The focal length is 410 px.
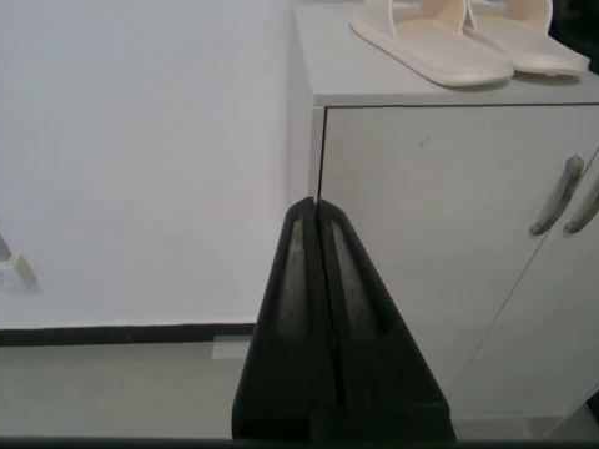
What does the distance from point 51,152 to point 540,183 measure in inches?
22.13

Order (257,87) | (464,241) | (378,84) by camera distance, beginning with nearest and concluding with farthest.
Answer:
(378,84), (464,241), (257,87)

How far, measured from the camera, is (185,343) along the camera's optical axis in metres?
0.804

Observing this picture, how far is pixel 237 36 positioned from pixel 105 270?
0.440m

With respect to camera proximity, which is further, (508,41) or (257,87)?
(257,87)

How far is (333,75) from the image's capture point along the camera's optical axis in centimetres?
28.4

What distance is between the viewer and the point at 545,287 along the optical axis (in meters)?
0.420

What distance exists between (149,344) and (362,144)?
26.91 inches

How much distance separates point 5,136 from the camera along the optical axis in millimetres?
504

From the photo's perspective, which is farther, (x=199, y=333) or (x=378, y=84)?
(x=199, y=333)

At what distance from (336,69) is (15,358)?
83.2cm

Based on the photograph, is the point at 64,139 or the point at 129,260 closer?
the point at 64,139

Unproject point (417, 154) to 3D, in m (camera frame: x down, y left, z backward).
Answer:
(-0.051, -0.085, -0.300)

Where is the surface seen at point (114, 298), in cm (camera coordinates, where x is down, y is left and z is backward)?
(13.4, 33.7, -71.5)

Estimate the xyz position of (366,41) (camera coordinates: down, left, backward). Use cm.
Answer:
(-15.3, -5.5, -34.2)

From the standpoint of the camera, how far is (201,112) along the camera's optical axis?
512mm

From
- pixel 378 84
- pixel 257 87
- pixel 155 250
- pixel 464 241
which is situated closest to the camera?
pixel 378 84

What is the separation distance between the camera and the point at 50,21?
1.415 feet

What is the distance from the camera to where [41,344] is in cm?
76.8

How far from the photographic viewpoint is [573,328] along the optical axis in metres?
0.477

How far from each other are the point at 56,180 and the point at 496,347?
616 millimetres

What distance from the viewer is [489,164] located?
1.031ft

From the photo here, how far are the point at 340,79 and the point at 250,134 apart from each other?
10.71 inches
